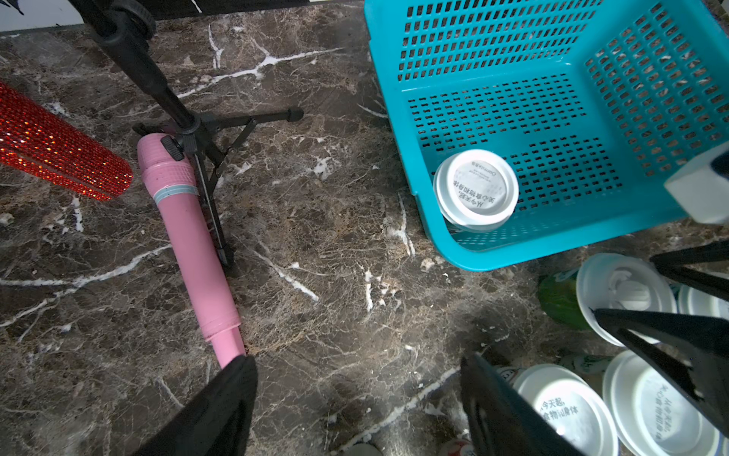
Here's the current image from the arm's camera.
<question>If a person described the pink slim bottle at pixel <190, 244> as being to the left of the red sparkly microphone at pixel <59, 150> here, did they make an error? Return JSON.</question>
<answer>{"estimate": "yes"}</answer>
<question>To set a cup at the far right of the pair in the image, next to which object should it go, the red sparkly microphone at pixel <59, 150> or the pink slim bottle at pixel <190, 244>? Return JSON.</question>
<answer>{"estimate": "the pink slim bottle"}</answer>
